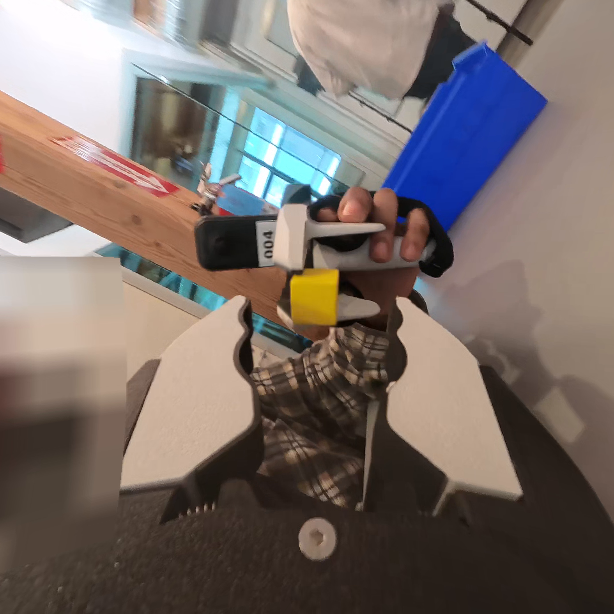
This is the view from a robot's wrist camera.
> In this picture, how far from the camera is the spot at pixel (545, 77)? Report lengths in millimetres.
412 millimetres.
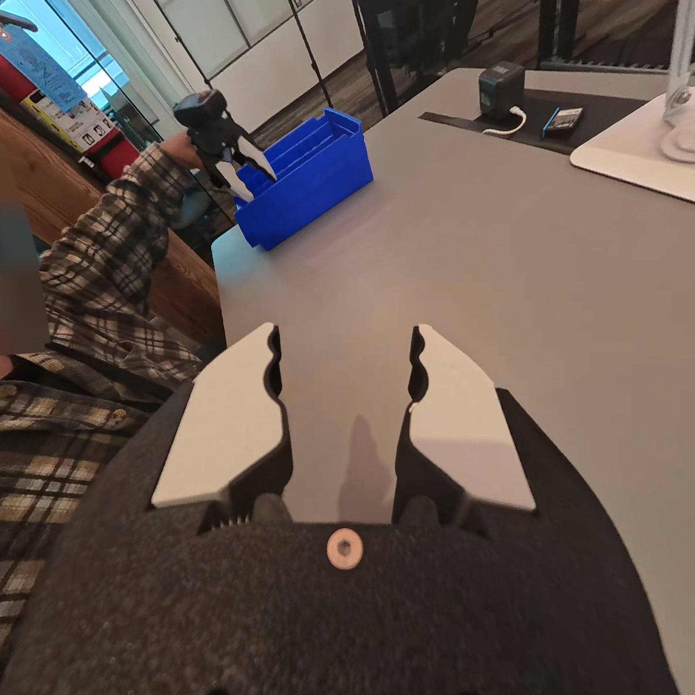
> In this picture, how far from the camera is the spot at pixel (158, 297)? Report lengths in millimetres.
830 millimetres.
